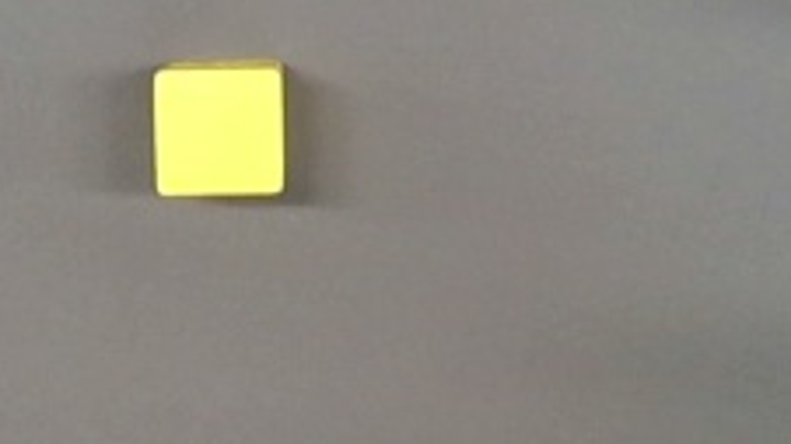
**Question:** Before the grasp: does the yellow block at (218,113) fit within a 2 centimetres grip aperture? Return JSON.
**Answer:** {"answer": false}

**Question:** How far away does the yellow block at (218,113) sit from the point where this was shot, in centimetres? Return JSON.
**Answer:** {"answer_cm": 52}

